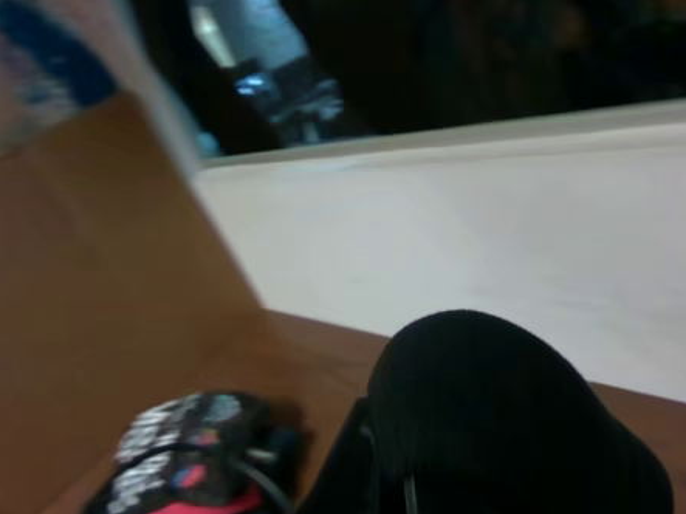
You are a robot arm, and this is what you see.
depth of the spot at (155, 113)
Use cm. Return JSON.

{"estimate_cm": 109.6}

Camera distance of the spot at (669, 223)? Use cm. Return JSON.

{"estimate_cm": 48.4}

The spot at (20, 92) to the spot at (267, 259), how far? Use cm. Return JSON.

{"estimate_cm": 57.2}

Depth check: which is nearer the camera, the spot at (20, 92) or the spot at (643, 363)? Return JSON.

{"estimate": "spot at (643, 363)"}

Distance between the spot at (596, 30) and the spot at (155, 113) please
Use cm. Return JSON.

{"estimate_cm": 87.2}

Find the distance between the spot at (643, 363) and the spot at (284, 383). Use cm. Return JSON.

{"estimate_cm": 63.1}

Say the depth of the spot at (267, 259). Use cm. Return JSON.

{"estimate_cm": 111.8}

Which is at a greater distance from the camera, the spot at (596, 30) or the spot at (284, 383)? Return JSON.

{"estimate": "spot at (284, 383)"}

